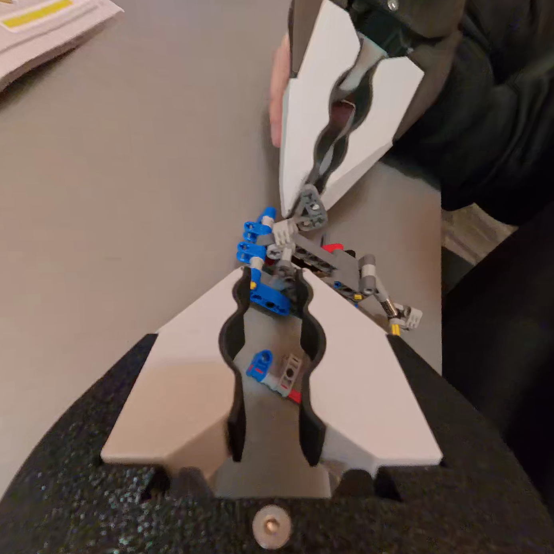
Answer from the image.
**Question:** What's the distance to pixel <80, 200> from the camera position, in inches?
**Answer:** 6.2 in

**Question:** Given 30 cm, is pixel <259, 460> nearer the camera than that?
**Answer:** yes

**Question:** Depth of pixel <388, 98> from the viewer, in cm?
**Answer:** 17.9 cm

